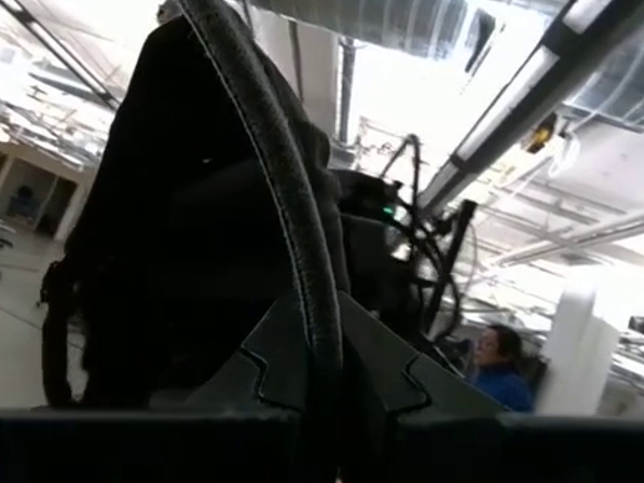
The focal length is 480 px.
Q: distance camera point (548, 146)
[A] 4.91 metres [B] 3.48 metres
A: [B]
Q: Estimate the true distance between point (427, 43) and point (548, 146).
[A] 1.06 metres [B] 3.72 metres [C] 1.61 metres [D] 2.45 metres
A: [C]
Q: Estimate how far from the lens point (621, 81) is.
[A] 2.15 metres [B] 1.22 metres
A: [A]
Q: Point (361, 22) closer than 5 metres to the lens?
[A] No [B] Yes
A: [B]
